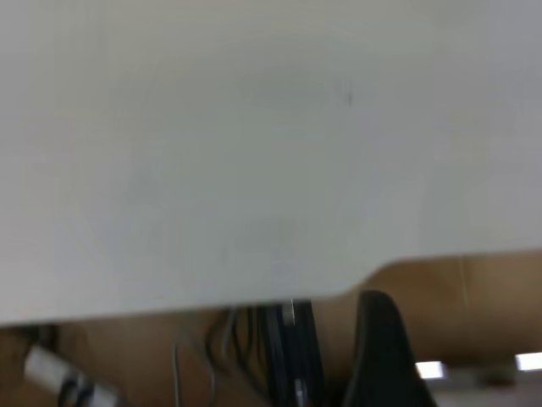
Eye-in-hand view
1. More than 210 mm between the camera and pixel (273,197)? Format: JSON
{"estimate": true}
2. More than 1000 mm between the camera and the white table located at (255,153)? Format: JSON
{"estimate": false}
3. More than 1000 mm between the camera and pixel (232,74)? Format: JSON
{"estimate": false}
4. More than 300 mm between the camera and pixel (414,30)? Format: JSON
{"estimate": true}
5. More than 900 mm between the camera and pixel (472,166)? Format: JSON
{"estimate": false}
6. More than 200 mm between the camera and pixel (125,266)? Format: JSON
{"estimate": true}
